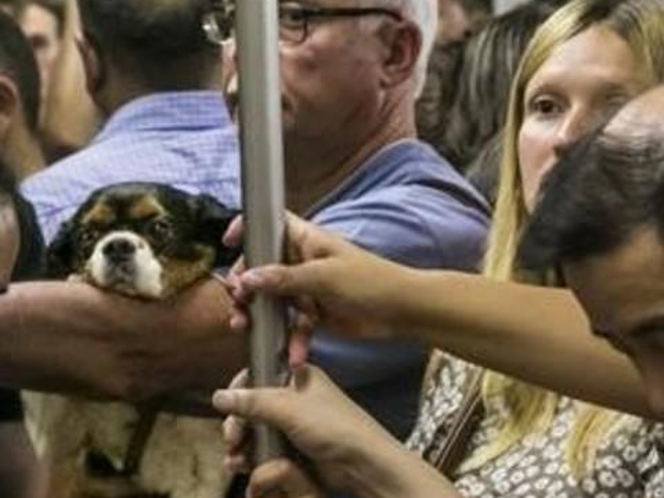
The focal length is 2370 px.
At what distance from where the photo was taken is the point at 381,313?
1.98 metres

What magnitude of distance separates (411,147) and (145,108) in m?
0.40

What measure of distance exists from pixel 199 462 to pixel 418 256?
1.42 feet

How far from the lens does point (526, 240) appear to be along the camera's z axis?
1.90m

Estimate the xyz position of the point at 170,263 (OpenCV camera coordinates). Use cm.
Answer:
(-17, 2, 250)

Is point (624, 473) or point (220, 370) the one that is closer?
point (624, 473)

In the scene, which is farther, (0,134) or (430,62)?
(430,62)

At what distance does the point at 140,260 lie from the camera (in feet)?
8.04

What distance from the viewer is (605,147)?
5.90ft

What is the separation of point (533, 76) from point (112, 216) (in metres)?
0.48

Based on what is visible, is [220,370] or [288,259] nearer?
[288,259]

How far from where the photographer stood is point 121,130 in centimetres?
283

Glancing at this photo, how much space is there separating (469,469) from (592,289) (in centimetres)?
46

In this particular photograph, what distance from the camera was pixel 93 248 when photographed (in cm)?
257

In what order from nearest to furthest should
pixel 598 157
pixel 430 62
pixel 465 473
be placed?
pixel 598 157 < pixel 465 473 < pixel 430 62

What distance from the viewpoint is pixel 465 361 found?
2.15m

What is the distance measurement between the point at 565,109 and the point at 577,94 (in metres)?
0.02

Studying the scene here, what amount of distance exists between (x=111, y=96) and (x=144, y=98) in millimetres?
84

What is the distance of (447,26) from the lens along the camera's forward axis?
4.71 metres

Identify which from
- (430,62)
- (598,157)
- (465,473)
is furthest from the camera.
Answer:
(430,62)

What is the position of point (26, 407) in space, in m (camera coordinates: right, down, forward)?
(-0.38, 0.20, 2.90)

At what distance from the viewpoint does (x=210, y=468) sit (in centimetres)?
265

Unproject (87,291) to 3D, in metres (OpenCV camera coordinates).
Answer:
(-0.26, 0.04, 2.48)
